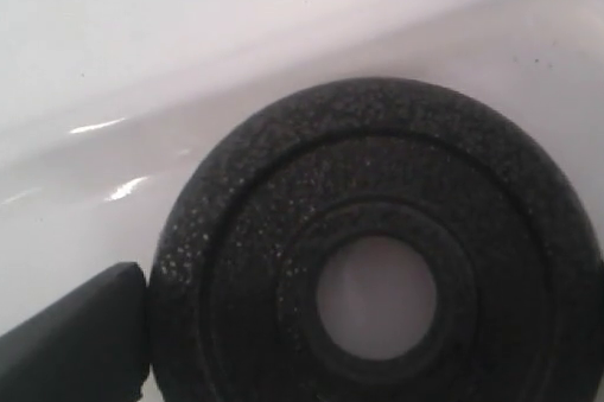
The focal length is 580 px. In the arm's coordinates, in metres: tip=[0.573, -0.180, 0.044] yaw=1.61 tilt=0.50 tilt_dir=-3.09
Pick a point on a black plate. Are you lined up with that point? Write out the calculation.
Black plate: at (375, 280)
Going straight down, the gripper lands at: (375, 296)
Offset right in the picture ≈ 0.000 m
Offset up in the picture ≈ 0.004 m
Picture right, in the arm's axes = (cos(yaw), sin(yaw)) = (cos(1.61), sin(1.61)) = (-0.039, 0.999)
Picture up, in the arm's axes = (-sin(yaw), cos(yaw)) = (-0.999, -0.039)
Move = offset right × picture right + offset up × picture up = 0.000 × (-0.039, 0.999) + 0.004 × (-0.999, -0.039) = (-0.004, 0.000) m
New position = tip + move = (0.573, -0.180) + (-0.004, 0.000) = (0.569, -0.180) m
Distance to move = √((-0.004)² + 0.000²) = 0.004 m
Lined up (within 0.02 m)? 0.004 < 0.02, so yes
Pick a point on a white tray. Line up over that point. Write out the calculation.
White tray: at (547, 44)
Going straight down, the gripper lands at: (375, 296)
Offset right in the picture ≈ 0.040 m
Offset up in the picture ≈ 0.059 m
Picture right, in the arm's axes = (cos(yaw), sin(yaw)) = (cos(1.61), sin(1.61)) = (-0.039, 0.999)
Picture up, in the arm's axes = (-sin(yaw), cos(yaw)) = (-0.999, -0.039)
Move = offset right × picture right + offset up × picture up = 0.040 × (-0.039, 0.999) + 0.059 × (-0.999, -0.039) = (-0.061, 0.038) m
New position = tip + move = (0.573, -0.180) + (-0.061, 0.038) = (0.512, -0.142) m
Distance to move = √((-0.061)² + 0.038²) = 0.072 m
Lined up already (within 0.02 m)? 0.072 ≥ 0.02, so no
